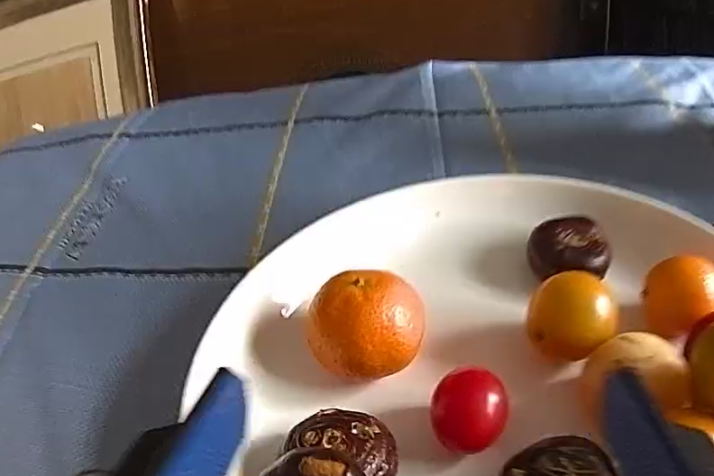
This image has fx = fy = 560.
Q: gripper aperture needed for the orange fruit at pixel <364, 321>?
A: 1.8 inches
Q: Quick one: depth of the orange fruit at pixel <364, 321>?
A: 7.9 inches
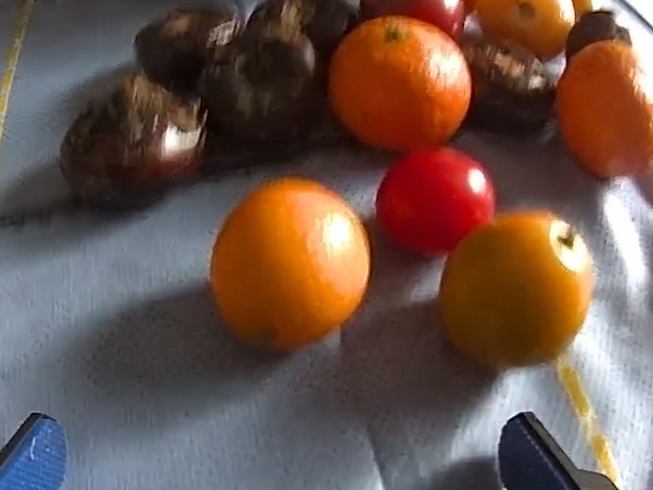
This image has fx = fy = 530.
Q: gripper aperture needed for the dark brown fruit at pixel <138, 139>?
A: 1.8 inches
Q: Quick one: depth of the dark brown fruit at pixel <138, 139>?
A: 5.5 inches
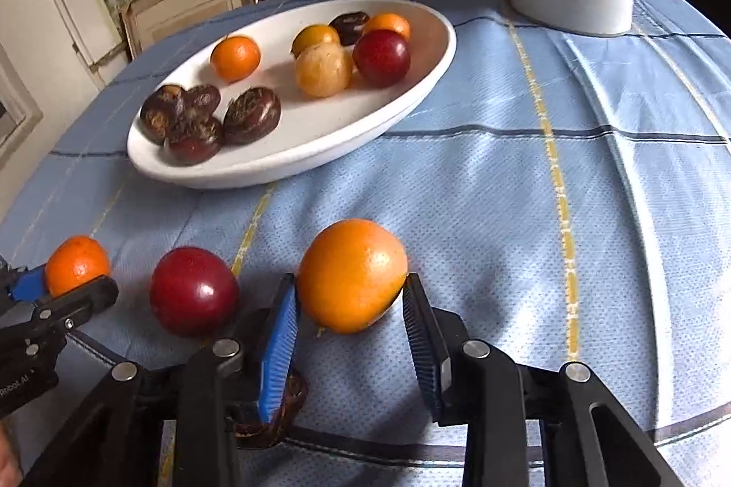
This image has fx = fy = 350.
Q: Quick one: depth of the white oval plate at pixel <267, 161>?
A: 6.0 inches
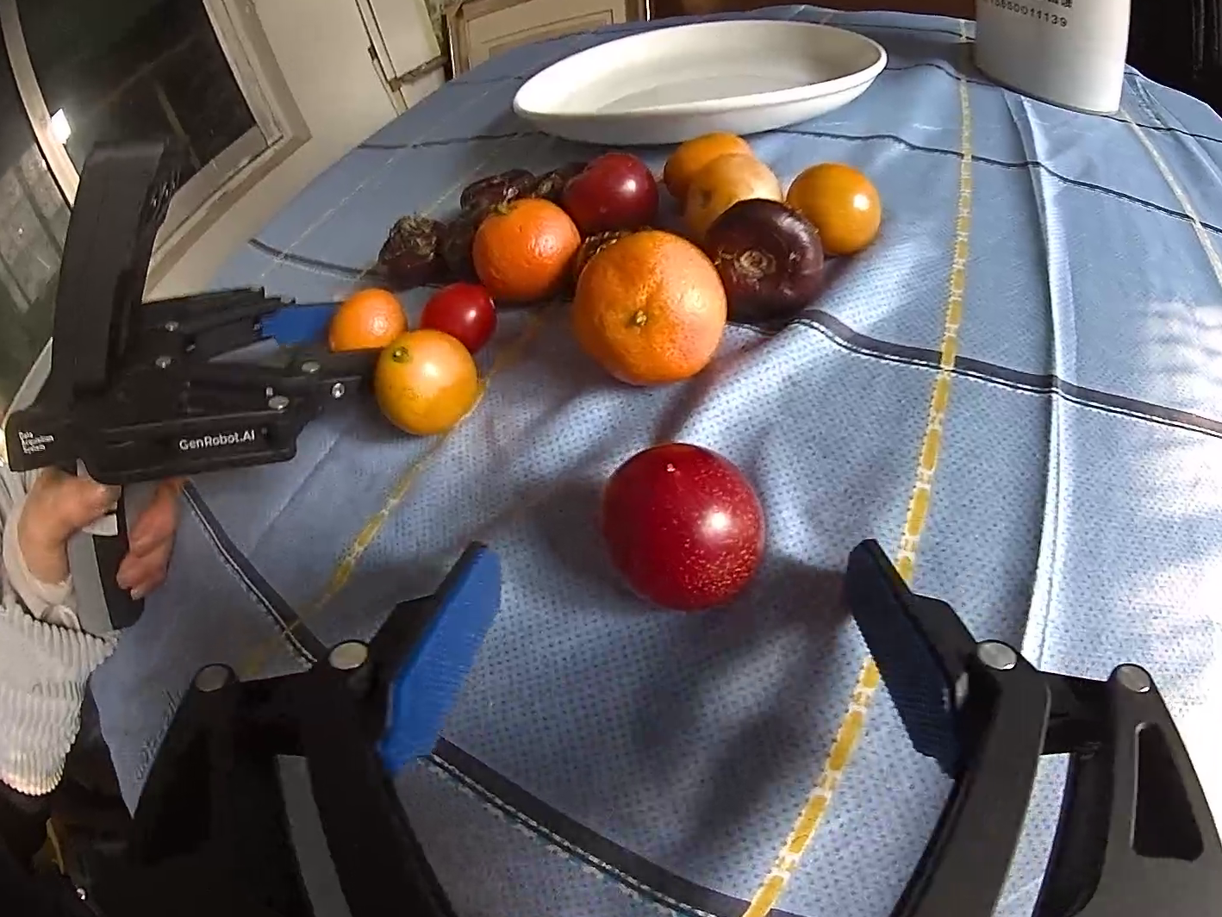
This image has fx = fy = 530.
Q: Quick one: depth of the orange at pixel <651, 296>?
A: 5.7 inches
